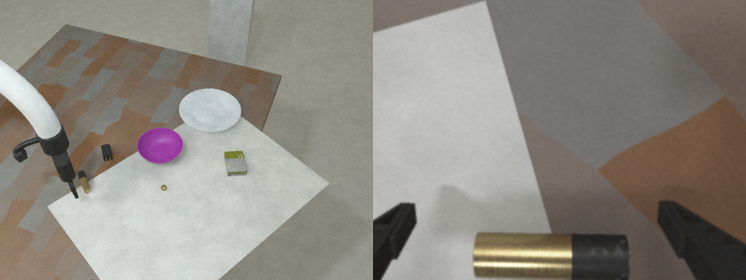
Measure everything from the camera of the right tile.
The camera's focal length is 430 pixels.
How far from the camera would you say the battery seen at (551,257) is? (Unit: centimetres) About 19.0 cm.
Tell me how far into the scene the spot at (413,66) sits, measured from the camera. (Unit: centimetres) About 18.1 cm.
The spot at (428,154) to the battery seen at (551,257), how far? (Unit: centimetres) About 7.3 cm.
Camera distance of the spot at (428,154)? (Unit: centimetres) About 19.4 cm.
